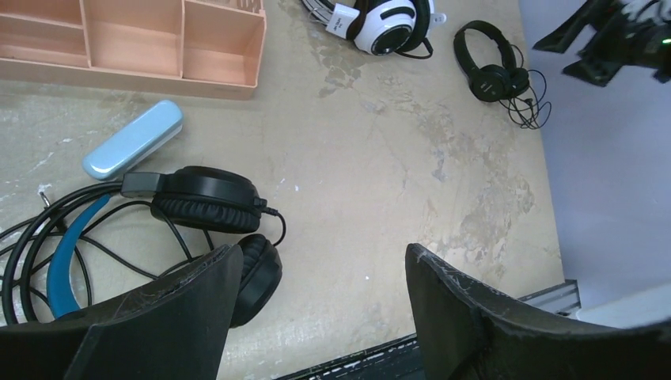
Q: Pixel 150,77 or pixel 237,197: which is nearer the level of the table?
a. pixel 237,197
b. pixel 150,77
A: b
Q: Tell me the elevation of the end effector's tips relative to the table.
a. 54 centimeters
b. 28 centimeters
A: b
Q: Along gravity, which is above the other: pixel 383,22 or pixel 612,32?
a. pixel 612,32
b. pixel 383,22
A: a
